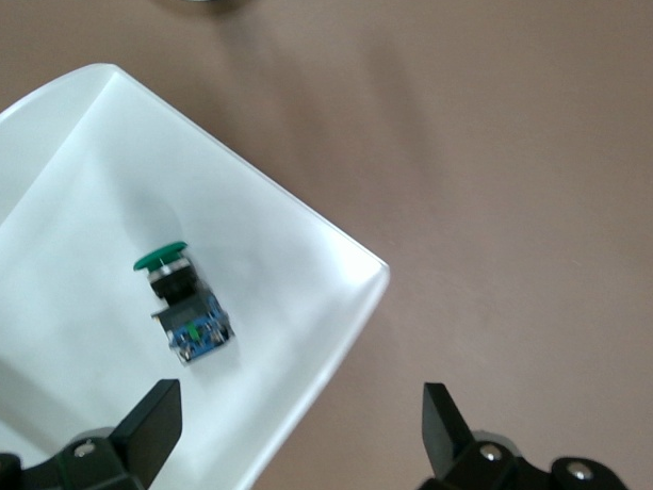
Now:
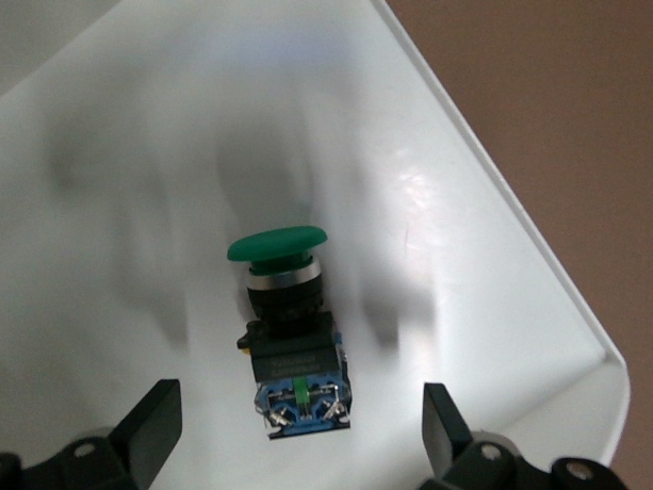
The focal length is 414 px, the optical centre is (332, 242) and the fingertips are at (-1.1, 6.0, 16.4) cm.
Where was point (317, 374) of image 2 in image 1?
[197, 318]
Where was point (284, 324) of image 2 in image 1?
[172, 295]
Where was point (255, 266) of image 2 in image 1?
[149, 270]
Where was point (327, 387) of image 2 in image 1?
[206, 325]
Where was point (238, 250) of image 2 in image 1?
[139, 264]
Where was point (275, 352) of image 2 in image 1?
[170, 312]
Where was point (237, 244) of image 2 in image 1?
[139, 262]
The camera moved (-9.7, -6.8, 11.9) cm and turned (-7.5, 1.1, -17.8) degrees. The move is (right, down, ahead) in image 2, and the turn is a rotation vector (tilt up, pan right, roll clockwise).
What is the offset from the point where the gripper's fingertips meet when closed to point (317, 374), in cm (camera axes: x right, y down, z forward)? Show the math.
Match in image 1: (197, 318)
Lens distortion: small
Corrected for the turn = (197, 318) rotated by (7.5, -1.1, 17.8) degrees = (181, 218)
Shift in y = 218 - 374 = -156 px
Pixels from centre = 218 - 242 = -24 px
Depth = (focal length * move down - pixels from centre * move ahead) / shift = (414 * (-6.8) - (-24) * 11.9) / (-156) = (-2815.2 - (-285.6)) / (-156) = -2529.6 / (-156) = 16.2 cm
Right of the camera = (x - centre x) * depth / focal length = (317 - 332) * 16.2 / 414 = -0.6 cm
Down from the camera = (y - centre y) * depth / focal length = (374 - 242) * 16.2 / 414 = 5.2 cm
From the fingertips = (right, down, depth) - fingertips = (-0.6, 5.2, 16.2) - (-1.1, 6.0, 16.4) = (0.5, -0.8, -0.2) cm
Is that point where the fingertips would close? yes
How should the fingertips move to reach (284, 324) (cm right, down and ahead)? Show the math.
Match in image 1: (172, 295)
Lens distortion: small
Corrected for the turn = (172, 295) rotated by (7.5, -1.1, 17.8) degrees = (163, 189)
Shift in y = 189 - 324 = -135 px
Pixels from centre = 189 - 242 = -53 px
Depth = (focal length * move down - pixels from centre * move ahead) / shift = (414 * (-6.8) - (-53) * 11.9) / (-135) = (-2815.2 - (-630.7)) / (-135) = -2184.5 / (-135) = 16.2 cm
Right of the camera = (x - centre x) * depth / focal length = (284 - 332) * 16.2 / 414 = -1.9 cm
Down from the camera = (y - centre y) * depth / focal length = (324 - 242) * 16.2 / 414 = 3.2 cm
From the fingertips = (right, down, depth) - fingertips = (-1.9, 3.2, 16.2) - (-1.1, 6.0, 16.4) = (-0.8, -2.8, -0.2) cm
Is that point where the fingertips would close? no
